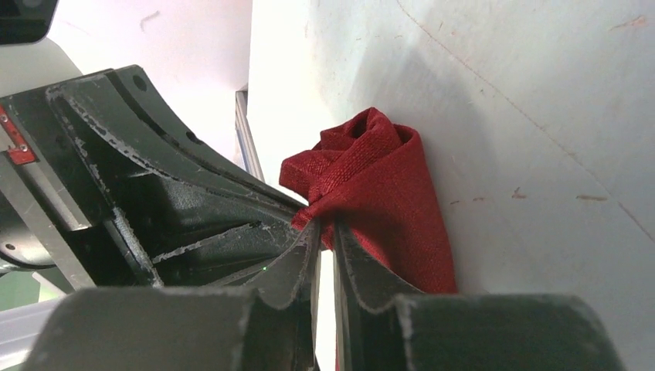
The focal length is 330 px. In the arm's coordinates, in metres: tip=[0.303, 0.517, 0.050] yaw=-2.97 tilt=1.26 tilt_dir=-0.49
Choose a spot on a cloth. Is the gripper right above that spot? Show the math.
Cloth: at (360, 175)
Going straight down, the gripper lands at: (391, 213)
Offset right in the image ≈ 0.029 m (measured parallel to the ground, though from here the point appears left of the landing spot)
Offset up in the image ≈ 0.028 m
Image right, in the arm's axes = (cos(yaw), sin(yaw)) = (cos(-2.97), sin(-2.97)) = (-0.985, -0.171)
Image up, in the arm's axes = (-sin(yaw), cos(yaw)) = (0.171, -0.985)
Move = offset right × image right + offset up × image up = 0.029 × (-0.985, -0.171) + 0.028 × (0.171, -0.985) = (-0.024, -0.033) m
Target = tip + move = (0.303, 0.517) + (-0.024, -0.033) = (0.279, 0.484) m
Distance to move = √((-0.024)² + (-0.033)²) = 0.041 m
Lined up (within 0.02 m)? 0.041 ≥ 0.02, so no
